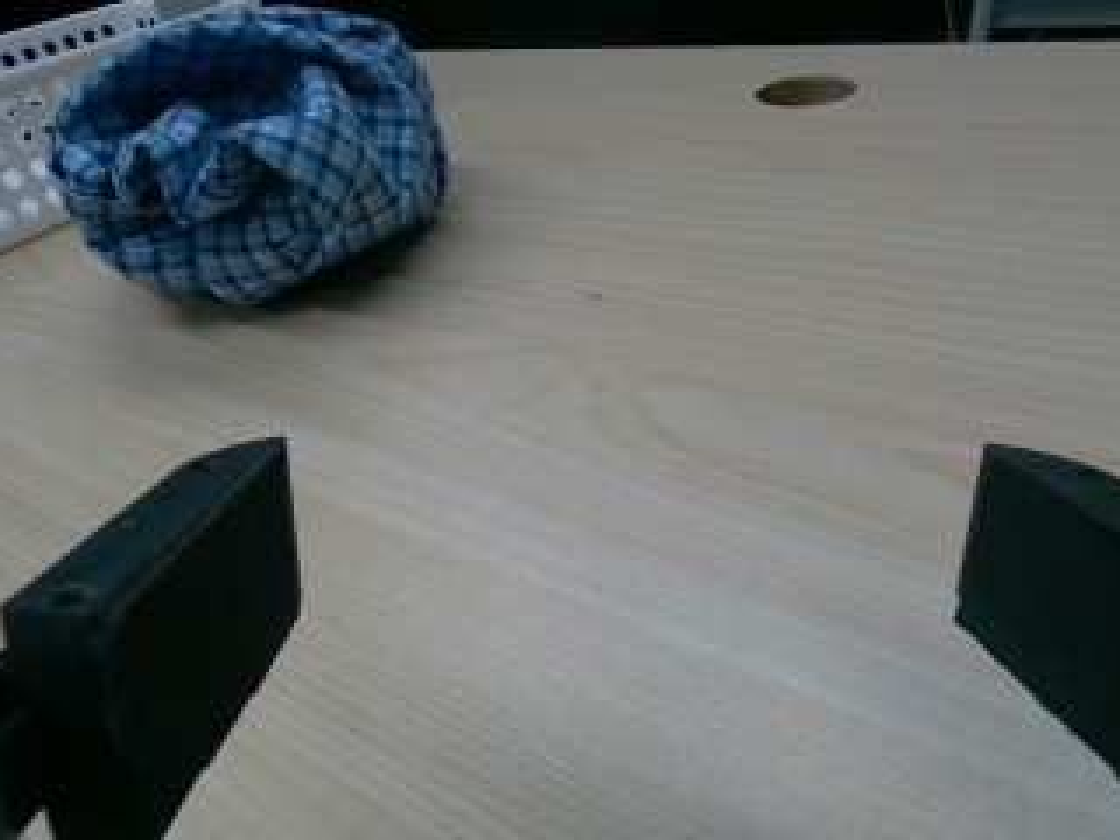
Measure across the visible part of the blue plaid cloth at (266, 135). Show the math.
Real span ≈ 13.1 cm
Endpoints: (83, 230), (416, 59)
Span in the image = √((416 − 83)² + (230 − 59)²) = 374 px
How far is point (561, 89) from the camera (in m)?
0.46
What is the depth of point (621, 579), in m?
0.16
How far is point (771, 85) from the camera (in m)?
0.40
